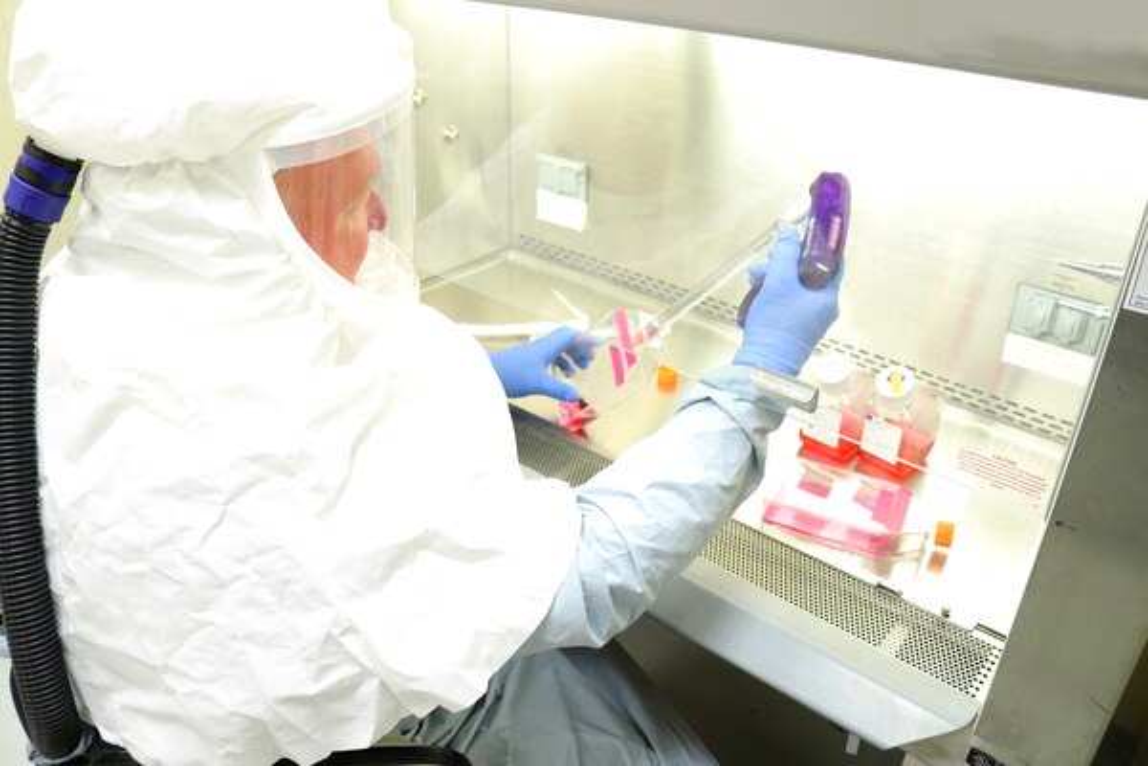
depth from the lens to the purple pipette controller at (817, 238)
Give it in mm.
1487
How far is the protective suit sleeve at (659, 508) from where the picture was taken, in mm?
1355
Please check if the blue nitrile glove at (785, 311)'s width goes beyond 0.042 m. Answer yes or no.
yes
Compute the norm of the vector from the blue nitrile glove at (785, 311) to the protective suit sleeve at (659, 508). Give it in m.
0.266
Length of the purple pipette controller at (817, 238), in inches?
7.9
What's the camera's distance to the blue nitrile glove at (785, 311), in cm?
144.6
